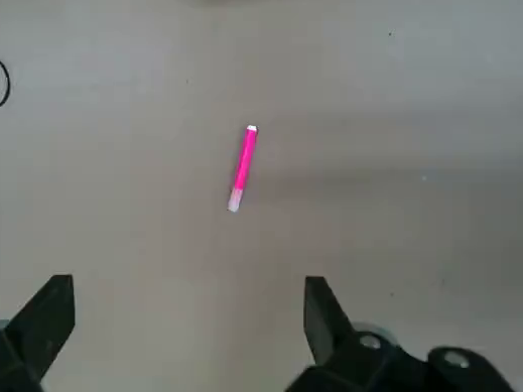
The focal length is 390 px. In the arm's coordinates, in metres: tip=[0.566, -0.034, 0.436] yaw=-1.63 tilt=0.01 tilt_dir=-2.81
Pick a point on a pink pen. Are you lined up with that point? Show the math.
Pink pen: pixel (252, 130)
Going straight down, the gripper lands at: (210, 149)
Gap right in the image ≈ 0.061 m
Gap up in the image ≈ 0.029 m
Image right, in the arm's axes = (cos(yaw), sin(yaw)) = (cos(-1.63), sin(-1.63)) = (-0.059, -0.998)
Image up, in the arm's axes = (-sin(yaw), cos(yaw)) = (0.998, -0.059)
Move = gap right × image right + gap up × image up = 0.061 × (-0.059, -0.998) + 0.029 × (0.998, -0.059) = (0.025, -0.063) m
Target = tip + move = (0.566, -0.034) + (0.025, -0.063) = (0.591, -0.097) m
Distance to move = √(0.025² + (-0.063)²) = 0.068 m
Lined up (within 0.02 m)? 0.068 ≥ 0.02, so no
